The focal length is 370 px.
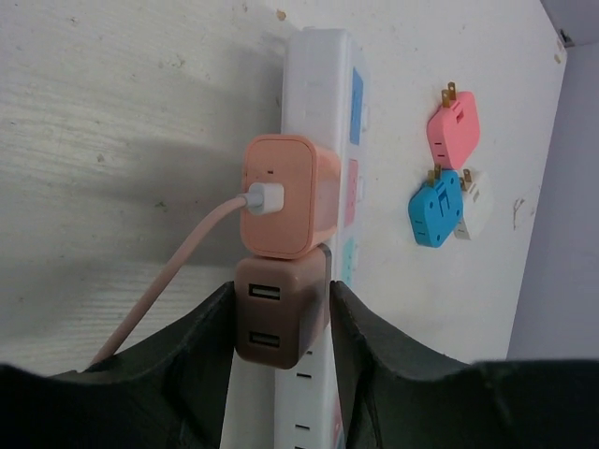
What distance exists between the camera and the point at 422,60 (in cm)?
30.0

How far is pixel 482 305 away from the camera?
0.47 metres

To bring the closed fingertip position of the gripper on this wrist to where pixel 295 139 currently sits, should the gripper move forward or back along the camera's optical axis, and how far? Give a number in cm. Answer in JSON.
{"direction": "back", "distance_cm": 2.4}

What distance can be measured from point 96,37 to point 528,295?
68.0cm

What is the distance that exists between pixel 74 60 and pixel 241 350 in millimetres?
130

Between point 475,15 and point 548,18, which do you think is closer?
point 475,15

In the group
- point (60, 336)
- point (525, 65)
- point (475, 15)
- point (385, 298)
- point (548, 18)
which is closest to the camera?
point (60, 336)

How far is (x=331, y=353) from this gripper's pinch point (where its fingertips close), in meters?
0.05

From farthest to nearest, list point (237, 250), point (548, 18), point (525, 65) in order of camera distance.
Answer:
1. point (548, 18)
2. point (525, 65)
3. point (237, 250)

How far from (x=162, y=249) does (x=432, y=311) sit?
0.970ft

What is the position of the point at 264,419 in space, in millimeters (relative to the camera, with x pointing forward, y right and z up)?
(240, -27, -127)

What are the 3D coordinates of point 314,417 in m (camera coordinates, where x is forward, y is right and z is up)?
(0.181, 0.005, -0.095)

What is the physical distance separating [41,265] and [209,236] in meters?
0.07

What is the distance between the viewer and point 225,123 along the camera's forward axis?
19.0 cm

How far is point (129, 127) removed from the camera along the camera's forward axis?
0.524 ft

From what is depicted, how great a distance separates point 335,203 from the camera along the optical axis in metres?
0.15

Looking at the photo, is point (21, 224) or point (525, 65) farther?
point (525, 65)

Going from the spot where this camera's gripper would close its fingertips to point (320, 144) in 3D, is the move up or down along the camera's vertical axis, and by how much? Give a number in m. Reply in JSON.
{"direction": "up", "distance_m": 0.060}

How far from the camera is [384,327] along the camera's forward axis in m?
0.10

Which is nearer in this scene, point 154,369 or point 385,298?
point 154,369

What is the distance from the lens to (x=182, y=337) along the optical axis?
0.09 meters

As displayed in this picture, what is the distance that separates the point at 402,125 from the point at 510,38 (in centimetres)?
23.3

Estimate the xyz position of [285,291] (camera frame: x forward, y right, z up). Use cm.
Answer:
(12.6, -0.7, -2.2)

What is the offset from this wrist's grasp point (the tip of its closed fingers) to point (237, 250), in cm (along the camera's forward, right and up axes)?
(5.9, -3.0, 1.2)

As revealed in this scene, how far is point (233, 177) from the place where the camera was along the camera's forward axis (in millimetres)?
198

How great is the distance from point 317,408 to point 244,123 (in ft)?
0.50

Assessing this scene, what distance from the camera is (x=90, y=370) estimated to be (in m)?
0.07
